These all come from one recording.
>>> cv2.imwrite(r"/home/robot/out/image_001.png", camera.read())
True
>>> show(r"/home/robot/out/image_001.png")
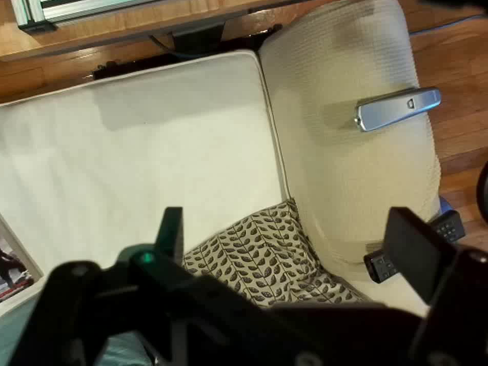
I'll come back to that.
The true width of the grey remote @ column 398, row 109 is 0.049 m.
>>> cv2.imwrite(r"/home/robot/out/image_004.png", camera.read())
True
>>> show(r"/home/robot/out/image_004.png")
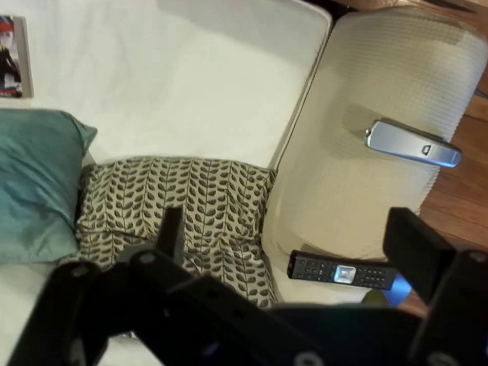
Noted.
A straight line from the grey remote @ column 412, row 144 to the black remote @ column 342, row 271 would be 0.239 m long.
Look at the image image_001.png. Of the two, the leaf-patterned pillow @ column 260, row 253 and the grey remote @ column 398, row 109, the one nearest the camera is the grey remote.
